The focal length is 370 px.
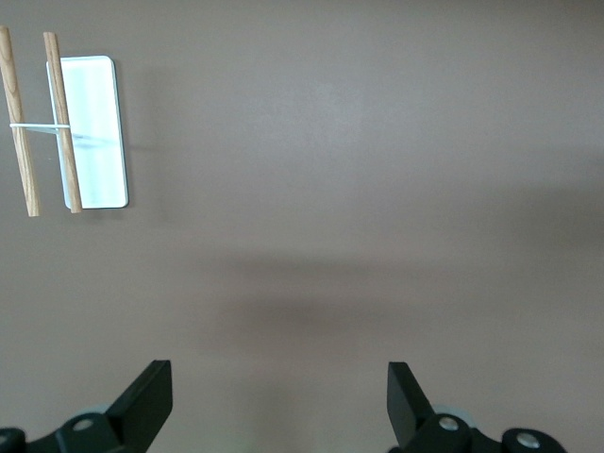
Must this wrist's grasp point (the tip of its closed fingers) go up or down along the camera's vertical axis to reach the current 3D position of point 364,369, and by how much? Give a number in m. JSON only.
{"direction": "down", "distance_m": 0.177}

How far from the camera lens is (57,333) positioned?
2.130ft

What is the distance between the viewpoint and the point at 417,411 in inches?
4.48

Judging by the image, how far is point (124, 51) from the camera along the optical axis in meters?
0.56

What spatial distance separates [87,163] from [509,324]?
29.18 inches

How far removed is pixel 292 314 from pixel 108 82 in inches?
18.69

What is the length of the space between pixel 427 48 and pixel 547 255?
1.226 feet

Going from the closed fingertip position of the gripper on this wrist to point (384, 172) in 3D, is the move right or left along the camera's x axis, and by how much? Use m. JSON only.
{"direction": "right", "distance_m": 0.135}

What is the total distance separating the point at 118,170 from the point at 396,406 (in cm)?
59.1

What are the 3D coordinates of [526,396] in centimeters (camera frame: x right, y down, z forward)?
(37.8, 28.4, 61.9)

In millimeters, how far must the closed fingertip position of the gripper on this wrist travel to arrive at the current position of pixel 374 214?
446

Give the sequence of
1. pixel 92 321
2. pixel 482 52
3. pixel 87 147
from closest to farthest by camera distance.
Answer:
pixel 482 52, pixel 87 147, pixel 92 321

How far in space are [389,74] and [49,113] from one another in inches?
21.43

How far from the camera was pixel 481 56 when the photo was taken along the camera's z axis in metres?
0.54

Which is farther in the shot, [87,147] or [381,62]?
[87,147]

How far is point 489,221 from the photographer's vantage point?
1.890 feet

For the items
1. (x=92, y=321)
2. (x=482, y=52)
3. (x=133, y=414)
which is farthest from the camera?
(x=92, y=321)

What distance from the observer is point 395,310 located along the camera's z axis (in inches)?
23.92

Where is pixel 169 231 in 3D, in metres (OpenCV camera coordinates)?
(-0.226, 0.002, 0.608)

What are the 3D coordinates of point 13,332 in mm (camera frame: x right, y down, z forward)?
(-525, 184, 654)

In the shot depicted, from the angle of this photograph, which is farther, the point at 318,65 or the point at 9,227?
the point at 9,227

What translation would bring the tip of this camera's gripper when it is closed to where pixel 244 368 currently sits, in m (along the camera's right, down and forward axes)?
(-0.095, 0.180, 0.475)

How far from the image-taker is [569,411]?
2.029 feet

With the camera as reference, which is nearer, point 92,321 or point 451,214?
point 451,214

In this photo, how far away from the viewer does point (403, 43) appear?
541 millimetres

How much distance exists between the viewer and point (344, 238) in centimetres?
59.3

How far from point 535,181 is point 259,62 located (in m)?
0.46
